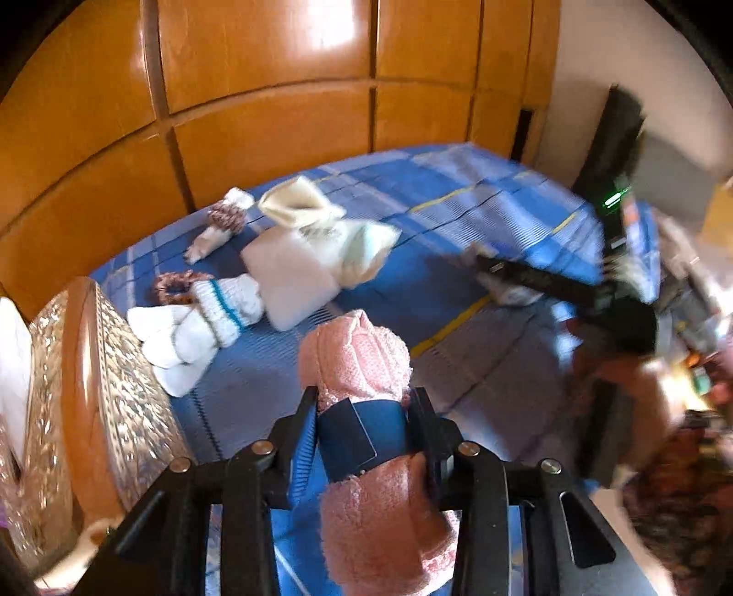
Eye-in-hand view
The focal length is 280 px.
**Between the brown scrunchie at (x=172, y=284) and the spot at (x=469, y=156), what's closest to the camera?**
brown scrunchie at (x=172, y=284)

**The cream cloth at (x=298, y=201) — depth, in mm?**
239

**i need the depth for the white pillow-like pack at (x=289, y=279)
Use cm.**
21.3

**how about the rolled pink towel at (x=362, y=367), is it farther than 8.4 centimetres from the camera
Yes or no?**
yes

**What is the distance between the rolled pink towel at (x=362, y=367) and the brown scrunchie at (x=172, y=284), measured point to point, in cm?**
22.5

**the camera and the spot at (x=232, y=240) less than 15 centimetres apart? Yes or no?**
no

